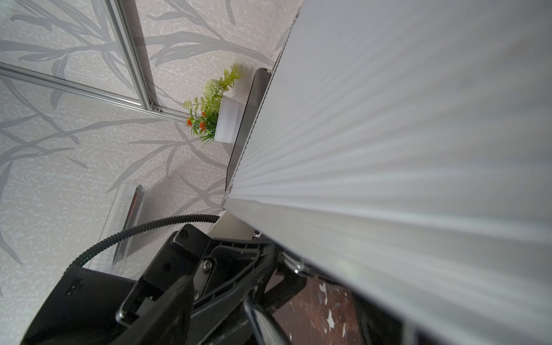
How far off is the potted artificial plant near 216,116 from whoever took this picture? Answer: 0.559 metres.
